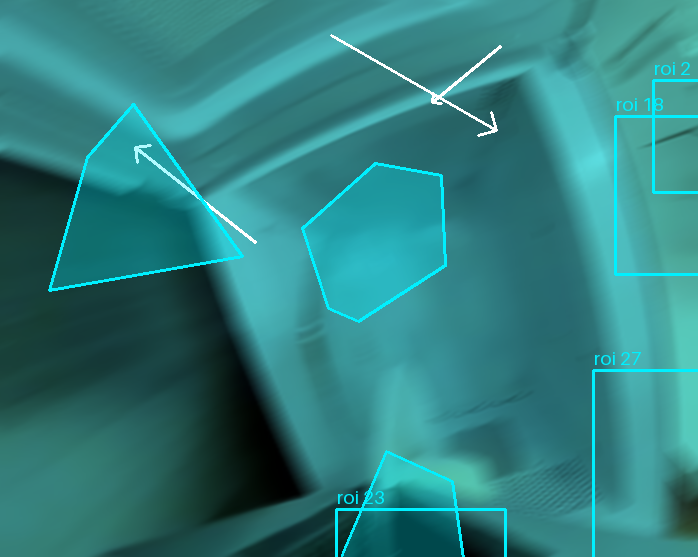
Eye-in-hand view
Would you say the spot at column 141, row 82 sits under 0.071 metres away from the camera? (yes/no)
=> No.
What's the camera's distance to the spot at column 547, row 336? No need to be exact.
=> 0.29 metres.
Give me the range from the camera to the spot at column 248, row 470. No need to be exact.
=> 0.17 metres.
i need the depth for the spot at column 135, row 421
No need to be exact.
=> 0.12 metres.
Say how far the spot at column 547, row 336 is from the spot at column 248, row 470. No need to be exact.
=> 0.30 metres.
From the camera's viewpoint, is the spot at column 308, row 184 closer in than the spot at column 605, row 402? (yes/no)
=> No.
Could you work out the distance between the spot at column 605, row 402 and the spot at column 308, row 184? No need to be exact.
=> 0.26 metres.
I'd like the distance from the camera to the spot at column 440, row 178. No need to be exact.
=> 0.34 metres.
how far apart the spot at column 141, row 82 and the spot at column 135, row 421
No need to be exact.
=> 0.15 metres.
